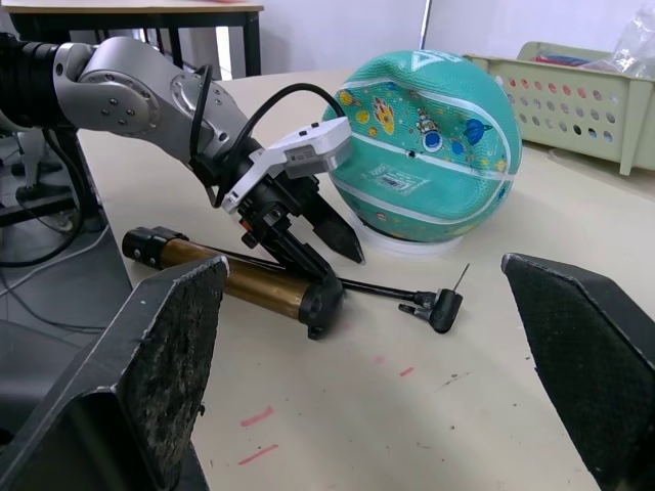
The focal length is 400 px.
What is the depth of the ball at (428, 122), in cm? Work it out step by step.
Physical span ~ 15.2 cm
Endpoints: (421, 241), (433, 52)
Apparent span = sqrt((433 - 421)**2 + (241 - 52)**2) = 189 px
Depth = focal length * physical span / apparent span = 400 * 15.2 / 189 = 32.2 cm
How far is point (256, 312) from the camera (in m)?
0.288
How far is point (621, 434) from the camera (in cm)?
6.4
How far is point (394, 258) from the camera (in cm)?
35.2
